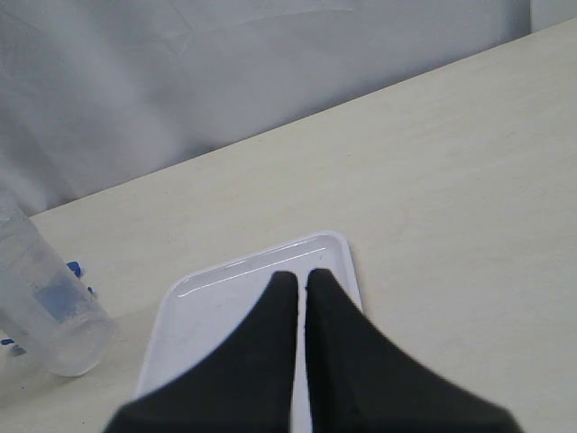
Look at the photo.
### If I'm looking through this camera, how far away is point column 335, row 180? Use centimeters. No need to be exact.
52 centimeters

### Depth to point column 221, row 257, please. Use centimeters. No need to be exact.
49 centimeters

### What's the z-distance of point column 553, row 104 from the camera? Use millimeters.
490 millimeters

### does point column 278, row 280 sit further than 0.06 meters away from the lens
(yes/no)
yes

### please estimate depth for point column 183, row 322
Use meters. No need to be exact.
0.42 meters

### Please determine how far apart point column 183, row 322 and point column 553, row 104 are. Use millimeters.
452 millimeters

